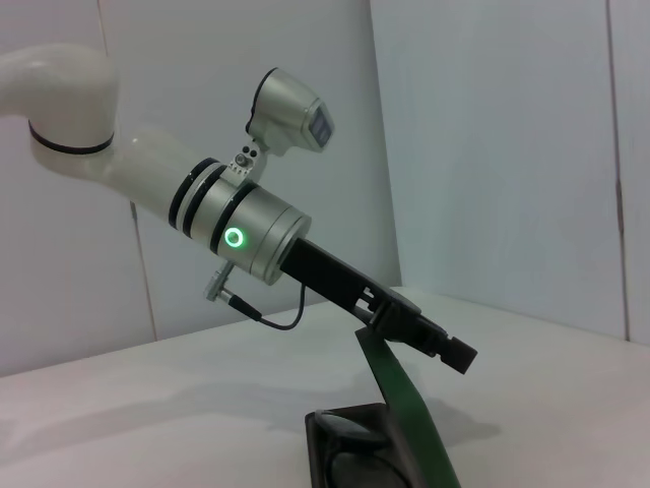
how far away is the spot at (521,160) from the spot at (154,449)
In cm, please. 45.8 cm
Need to know how much deeper the spot at (197,65) is than the spot at (333,353). In cm, please. 10.7 cm
Find the distance between the spot at (154,449) and the camera. In cm, please. 49.4 cm
Quick one: depth of the spot at (498,359)? In cm, please. 59.3 cm
For this image, is the camera closer to the spot at (631,176) or not, when compared with the spot at (265,300)? (yes/no) Yes
